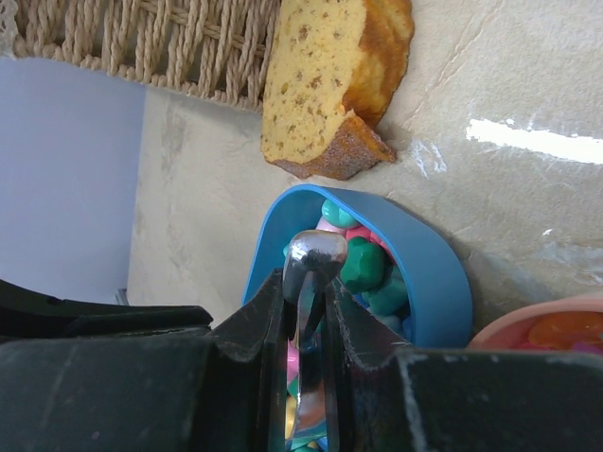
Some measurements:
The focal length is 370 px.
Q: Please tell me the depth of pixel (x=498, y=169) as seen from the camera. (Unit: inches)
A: 5.4 inches.
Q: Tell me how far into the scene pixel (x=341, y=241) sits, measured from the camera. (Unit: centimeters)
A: 9.1 centimeters.
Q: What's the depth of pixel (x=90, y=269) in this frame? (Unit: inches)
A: 23.9 inches.
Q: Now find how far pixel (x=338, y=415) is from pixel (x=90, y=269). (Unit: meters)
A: 0.645 meters.
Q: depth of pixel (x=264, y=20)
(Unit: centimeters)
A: 23.2 centimeters.
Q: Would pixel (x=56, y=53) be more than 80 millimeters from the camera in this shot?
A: Yes.
